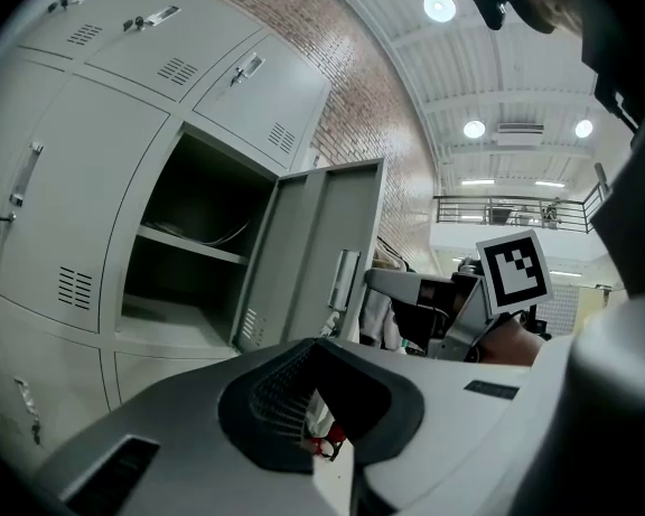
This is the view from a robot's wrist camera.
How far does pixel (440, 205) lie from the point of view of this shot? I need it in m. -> 4.29 m
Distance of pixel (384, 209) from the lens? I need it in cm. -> 181 cm
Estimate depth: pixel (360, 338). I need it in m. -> 1.00 m
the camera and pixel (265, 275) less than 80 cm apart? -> Yes
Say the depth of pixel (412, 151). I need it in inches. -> 104 in
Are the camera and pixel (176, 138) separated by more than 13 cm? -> Yes
